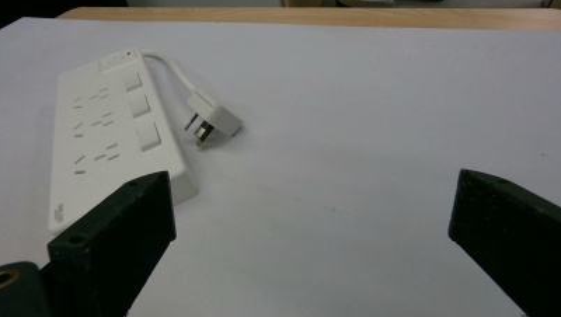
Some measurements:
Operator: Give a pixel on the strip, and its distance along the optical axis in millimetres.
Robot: (x=107, y=133), 230mm
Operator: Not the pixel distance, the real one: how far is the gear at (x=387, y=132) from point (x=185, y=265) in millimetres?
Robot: not in the image
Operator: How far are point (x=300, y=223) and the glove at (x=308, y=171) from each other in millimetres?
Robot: not in frame
